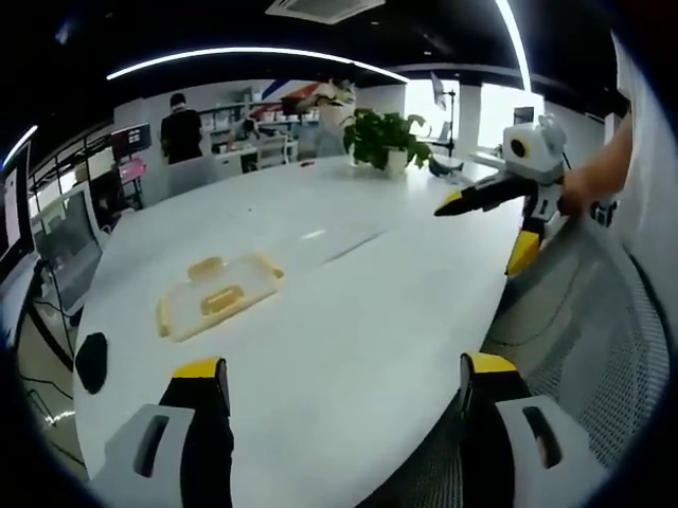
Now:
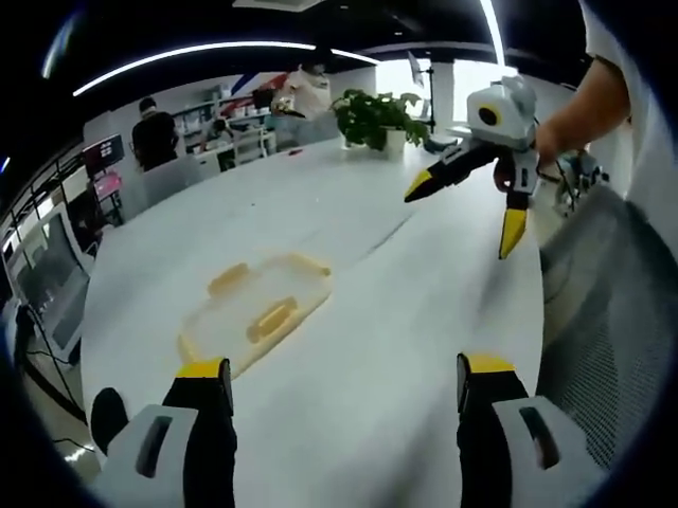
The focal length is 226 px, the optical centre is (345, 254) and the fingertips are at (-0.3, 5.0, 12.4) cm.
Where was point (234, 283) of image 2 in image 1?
[209, 270]
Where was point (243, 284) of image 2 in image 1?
[216, 272]
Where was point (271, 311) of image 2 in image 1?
[220, 294]
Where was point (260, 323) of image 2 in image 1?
[209, 300]
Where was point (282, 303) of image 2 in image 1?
[229, 289]
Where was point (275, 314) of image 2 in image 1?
[224, 297]
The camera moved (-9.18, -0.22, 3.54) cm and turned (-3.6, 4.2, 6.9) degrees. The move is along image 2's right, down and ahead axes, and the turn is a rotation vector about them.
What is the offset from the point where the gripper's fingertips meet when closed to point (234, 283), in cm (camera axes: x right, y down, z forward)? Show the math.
In image 1: (209, 270)
Lens distortion: too large to triangulate
Estimated depth ≈ 25.3 cm
Right of the camera ≈ -13.7 cm
Down from the camera ≈ 3.5 cm
From the fingertips = (right, down, depth) − fingertips = (-13.7, 3.5, 25.3) − (-0.3, 5.0, 12.4) = (-13.4, -1.5, 12.9) cm
Is that point where the fingertips would close? no
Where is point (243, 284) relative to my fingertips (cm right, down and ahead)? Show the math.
In image 1: (216, 272)
Lens distortion: too large to triangulate
Estimated depth ≈ 26.6 cm
Right of the camera ≈ -13.1 cm
Down from the camera ≈ 3.8 cm
From the fingertips = (right, down, depth) − fingertips = (-13.1, 3.8, 26.6) − (-0.3, 5.0, 12.4) = (-12.8, -1.2, 14.2) cm
Is that point where the fingertips would close? no
